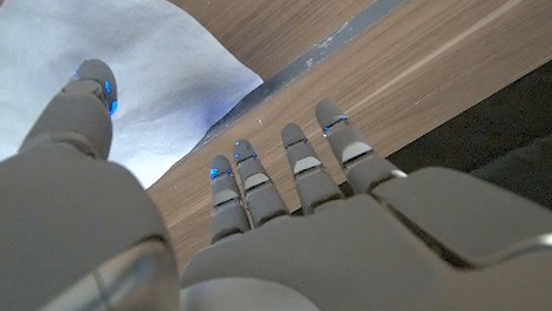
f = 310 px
Q1. how far away is pixel (136, 97) from the camera in this shot
[millimetres] Roughly is fine.
A1. 173 mm

Q2. how far away is pixel (526, 11) from the camera in this shot
[millimetres] Roughly is fine.
A2. 274 mm

Q3. how far away is pixel (122, 61) from the camera in this shot
[millimetres] Roughly is fine.
A3. 153 mm

Q4. how far away is pixel (180, 38) from the camera in this shot
[millimetres] Roughly is fine.
A4. 159 mm

